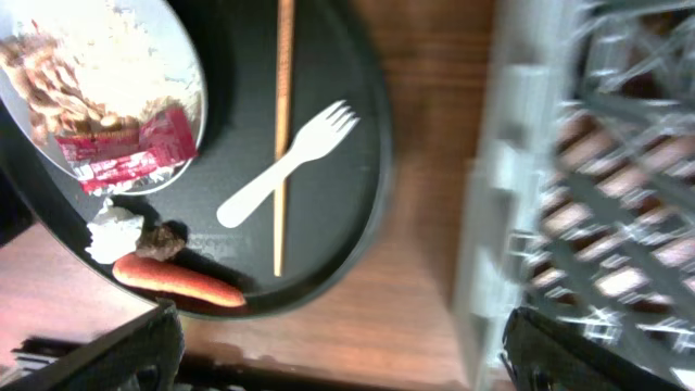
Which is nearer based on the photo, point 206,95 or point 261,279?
point 206,95

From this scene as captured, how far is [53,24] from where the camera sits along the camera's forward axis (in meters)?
0.274

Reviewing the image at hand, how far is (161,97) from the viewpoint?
0.934 ft

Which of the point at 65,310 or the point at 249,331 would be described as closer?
the point at 249,331

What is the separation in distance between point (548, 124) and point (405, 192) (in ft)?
0.442

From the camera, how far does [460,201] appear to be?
283mm

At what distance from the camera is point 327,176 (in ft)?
0.961

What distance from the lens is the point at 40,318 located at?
45.8 cm

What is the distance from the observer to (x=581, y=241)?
0.899ft

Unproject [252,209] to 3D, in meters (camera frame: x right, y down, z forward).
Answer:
(-0.082, 0.012, 0.315)

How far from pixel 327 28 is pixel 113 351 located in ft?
0.773

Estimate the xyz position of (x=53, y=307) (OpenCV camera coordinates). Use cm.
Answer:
(-37.0, 14.3, 44.4)

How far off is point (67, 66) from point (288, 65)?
176 millimetres

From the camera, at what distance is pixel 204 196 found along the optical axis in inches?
12.75

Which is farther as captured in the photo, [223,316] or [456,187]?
[223,316]

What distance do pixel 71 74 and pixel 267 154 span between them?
0.164 meters

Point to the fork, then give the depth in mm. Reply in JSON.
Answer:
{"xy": [289, 168], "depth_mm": 288}

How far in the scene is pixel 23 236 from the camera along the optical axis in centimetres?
39.7
